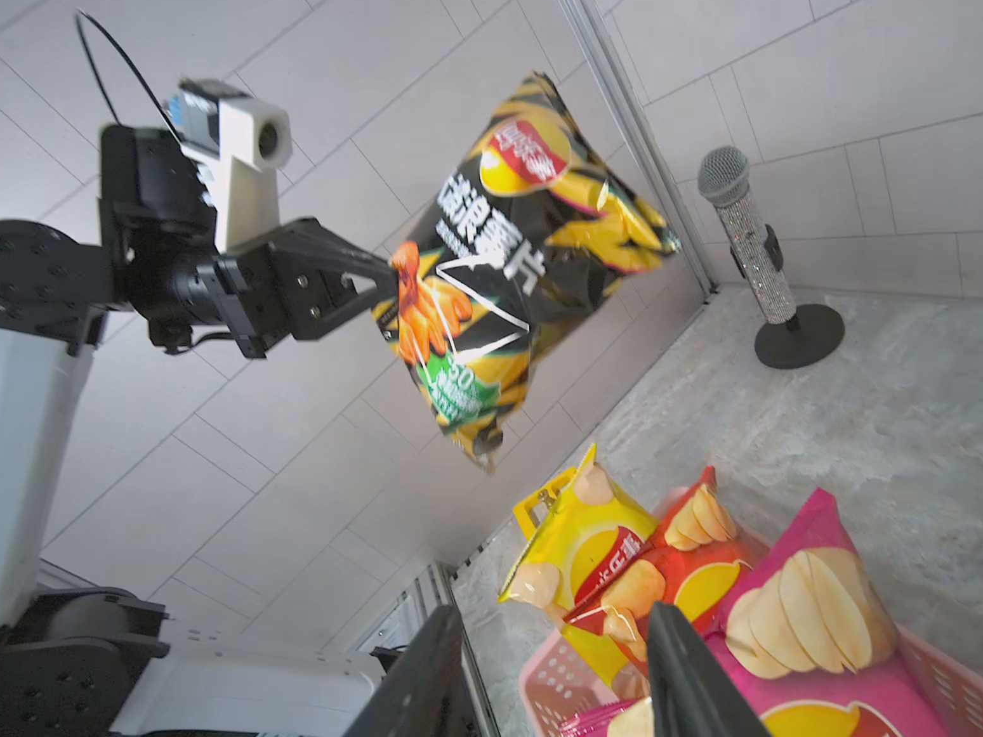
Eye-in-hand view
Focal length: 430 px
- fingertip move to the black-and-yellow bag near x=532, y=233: left: 16 millimetres / up: 45 millimetres / forward: 197 millimetres
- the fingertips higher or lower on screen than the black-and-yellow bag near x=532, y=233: lower
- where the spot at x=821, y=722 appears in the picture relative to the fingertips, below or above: below
